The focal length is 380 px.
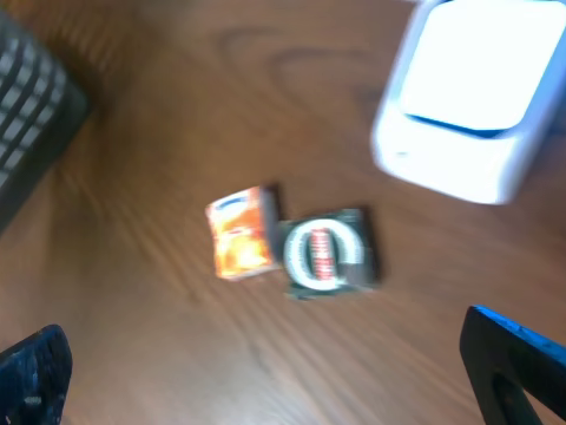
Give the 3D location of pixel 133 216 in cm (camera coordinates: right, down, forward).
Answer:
(-17.0, 0.5, 42.5)

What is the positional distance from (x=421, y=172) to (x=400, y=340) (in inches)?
4.97

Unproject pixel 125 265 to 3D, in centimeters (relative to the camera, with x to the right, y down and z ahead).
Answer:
(-17.4, 5.8, 41.2)

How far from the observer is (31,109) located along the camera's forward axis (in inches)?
17.19

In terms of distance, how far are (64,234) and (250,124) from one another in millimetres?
278

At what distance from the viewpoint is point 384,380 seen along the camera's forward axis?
0.945ft

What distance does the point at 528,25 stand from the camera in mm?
235

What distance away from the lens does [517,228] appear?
281 mm

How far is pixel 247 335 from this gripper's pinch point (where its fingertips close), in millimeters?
255

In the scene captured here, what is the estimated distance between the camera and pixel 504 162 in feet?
0.82

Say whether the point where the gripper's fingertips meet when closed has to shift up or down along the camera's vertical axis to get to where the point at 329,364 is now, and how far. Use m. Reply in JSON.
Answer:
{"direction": "down", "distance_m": 0.085}

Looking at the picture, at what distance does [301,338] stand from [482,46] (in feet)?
0.80

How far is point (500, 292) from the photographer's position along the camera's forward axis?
275 mm

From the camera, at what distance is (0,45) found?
0.39 meters

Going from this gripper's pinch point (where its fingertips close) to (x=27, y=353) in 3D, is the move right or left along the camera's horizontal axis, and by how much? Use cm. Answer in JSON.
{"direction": "left", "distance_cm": 4.6}

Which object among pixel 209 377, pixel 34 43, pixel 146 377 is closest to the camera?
pixel 209 377

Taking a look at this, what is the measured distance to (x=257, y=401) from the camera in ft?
1.04

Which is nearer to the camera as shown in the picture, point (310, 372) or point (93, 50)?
point (310, 372)

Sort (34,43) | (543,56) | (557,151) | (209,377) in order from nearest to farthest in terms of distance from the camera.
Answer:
(543,56), (557,151), (209,377), (34,43)

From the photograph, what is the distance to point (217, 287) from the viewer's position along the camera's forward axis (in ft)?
1.19

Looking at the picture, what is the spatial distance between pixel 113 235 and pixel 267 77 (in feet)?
0.81

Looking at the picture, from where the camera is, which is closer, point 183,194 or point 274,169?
point 274,169

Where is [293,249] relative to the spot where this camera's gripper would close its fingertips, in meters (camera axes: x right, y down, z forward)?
(0.015, -0.004, 0.222)

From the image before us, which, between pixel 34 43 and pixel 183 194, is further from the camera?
pixel 34 43

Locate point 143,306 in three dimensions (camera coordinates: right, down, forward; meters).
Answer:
(-0.146, 0.098, 0.389)

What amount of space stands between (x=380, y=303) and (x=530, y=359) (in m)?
0.23

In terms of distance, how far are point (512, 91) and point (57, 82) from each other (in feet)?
1.58
